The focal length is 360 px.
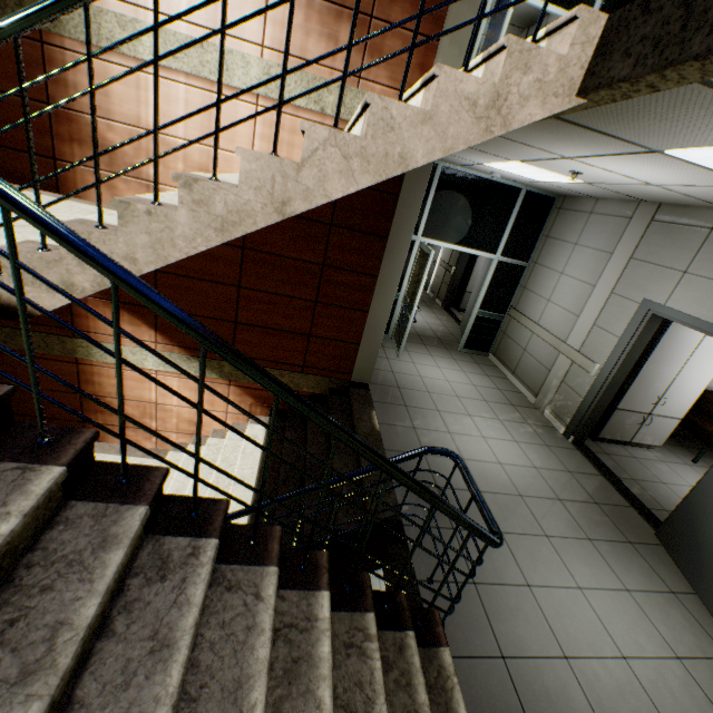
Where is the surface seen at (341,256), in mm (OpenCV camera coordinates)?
(-193, -1277, 4566)

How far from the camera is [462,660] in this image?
2.36 metres

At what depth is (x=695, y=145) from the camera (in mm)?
2172

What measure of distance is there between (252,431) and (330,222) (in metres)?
3.09

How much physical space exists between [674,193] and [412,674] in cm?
486

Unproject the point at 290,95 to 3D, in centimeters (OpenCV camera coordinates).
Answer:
(-70, -274, 374)

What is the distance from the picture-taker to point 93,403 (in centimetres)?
516

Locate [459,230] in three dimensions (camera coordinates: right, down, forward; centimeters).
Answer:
(188, -231, 651)

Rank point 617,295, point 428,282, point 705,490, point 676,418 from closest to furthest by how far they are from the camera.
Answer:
point 705,490
point 617,295
point 676,418
point 428,282

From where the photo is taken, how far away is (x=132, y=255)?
1809mm

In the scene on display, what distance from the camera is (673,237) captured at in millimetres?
4293

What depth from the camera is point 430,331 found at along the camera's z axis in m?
8.38

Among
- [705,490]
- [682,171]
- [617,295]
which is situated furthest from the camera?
[617,295]

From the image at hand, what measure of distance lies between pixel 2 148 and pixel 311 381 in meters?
4.26

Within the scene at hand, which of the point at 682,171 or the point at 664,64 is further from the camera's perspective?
the point at 682,171

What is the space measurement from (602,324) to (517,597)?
393 cm

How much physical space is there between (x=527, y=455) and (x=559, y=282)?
3108mm

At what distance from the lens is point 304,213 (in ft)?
14.1

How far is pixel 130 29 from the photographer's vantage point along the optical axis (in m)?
3.39

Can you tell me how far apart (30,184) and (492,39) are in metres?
5.80

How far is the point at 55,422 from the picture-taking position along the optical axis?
5234 mm

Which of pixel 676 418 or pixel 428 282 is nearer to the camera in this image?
pixel 676 418
